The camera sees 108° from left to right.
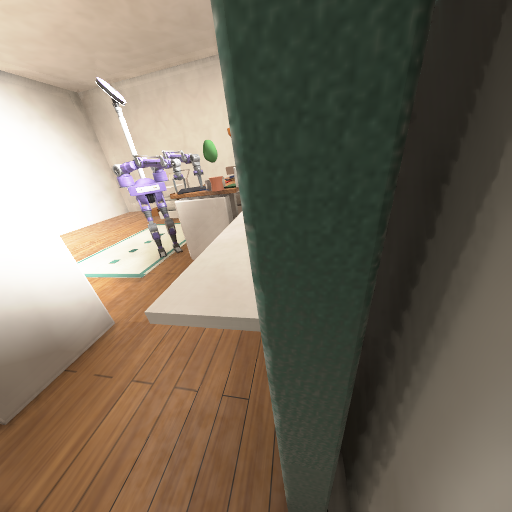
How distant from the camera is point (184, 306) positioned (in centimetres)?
58.0

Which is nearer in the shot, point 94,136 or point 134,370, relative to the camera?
point 134,370

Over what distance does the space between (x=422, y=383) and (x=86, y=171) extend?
22.502ft

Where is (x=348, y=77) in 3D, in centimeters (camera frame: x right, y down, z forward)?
(4.4, -8.5, 8.9)

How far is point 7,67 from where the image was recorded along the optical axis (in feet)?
11.04

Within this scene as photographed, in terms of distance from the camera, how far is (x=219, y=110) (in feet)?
13.94

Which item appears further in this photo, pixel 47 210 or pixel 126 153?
pixel 126 153

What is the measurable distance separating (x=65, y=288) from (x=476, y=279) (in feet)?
5.37

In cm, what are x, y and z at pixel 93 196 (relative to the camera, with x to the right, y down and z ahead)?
(-432.3, -158.3, 493.5)

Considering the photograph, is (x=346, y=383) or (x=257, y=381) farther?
(x=257, y=381)

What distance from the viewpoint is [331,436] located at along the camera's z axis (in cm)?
25.6

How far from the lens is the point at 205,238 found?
2.01 meters

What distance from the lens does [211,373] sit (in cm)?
98.1

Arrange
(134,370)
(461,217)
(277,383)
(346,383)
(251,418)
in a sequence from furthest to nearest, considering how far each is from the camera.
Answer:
(134,370), (251,418), (277,383), (346,383), (461,217)

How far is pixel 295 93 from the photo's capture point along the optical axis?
9.5 centimetres

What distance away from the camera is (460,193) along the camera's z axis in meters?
0.15

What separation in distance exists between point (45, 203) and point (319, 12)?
19.976 ft

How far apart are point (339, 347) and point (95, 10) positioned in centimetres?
464.6

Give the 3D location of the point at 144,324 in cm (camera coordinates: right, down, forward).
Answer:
(-82.0, 50.4, 136.5)

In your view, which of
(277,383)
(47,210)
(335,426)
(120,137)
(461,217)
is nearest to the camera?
(461,217)

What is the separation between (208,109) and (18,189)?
4529 mm

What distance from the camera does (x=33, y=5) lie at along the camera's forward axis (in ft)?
7.55

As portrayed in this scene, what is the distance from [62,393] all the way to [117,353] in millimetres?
266
